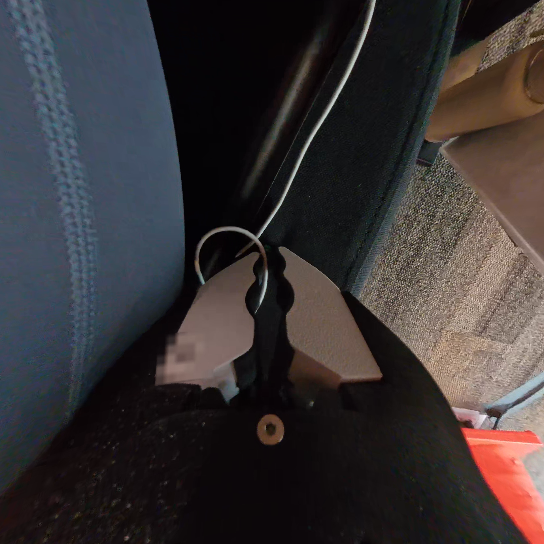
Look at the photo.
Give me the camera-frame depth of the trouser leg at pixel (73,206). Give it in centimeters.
Somewhere near 5 cm.
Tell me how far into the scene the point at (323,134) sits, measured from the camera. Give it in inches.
Estimated at 4 in.
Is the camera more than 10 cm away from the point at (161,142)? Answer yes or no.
No
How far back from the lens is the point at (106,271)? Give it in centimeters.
Roughly 6 cm.
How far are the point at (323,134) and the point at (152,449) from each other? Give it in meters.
Close to 0.13 m.
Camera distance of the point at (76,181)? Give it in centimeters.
Around 5 cm.
